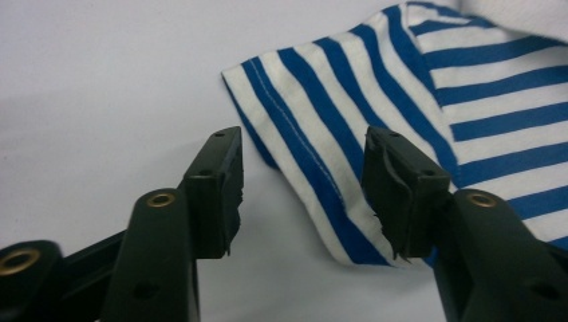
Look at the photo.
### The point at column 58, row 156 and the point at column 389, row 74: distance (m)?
~0.154 metres

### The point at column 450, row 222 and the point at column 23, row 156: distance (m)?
~0.155 metres

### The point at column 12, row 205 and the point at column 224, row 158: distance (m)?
~0.092 metres

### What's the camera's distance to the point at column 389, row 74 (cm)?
The point at column 389, row 74 sits about 14.5 centimetres away.

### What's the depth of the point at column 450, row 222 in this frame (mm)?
Looks like 69 millimetres.

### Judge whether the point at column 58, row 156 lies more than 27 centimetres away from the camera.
No.

